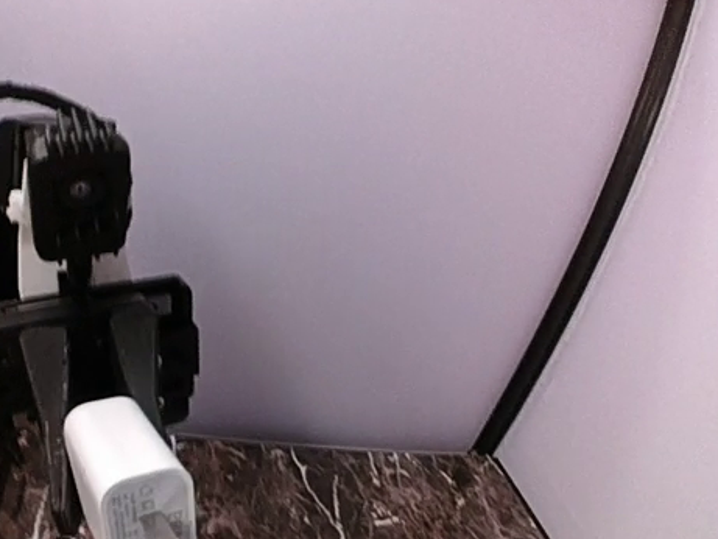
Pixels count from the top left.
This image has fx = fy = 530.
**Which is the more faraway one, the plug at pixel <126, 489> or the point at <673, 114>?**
The point at <673, 114>

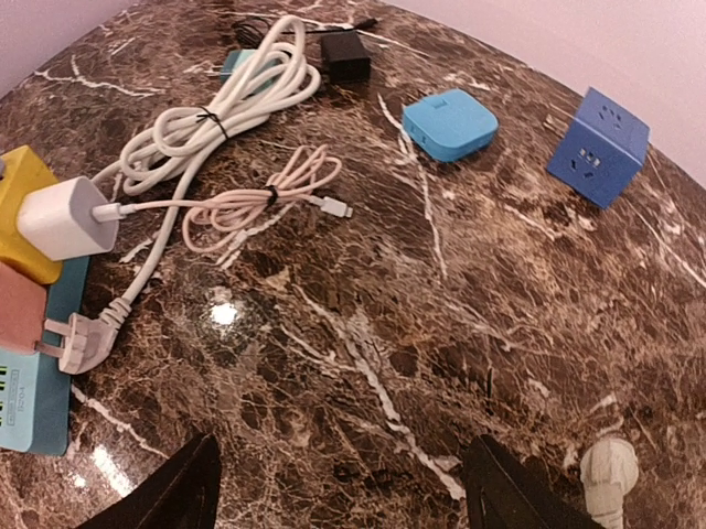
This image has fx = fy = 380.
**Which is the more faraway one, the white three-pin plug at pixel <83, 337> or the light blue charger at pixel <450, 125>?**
The light blue charger

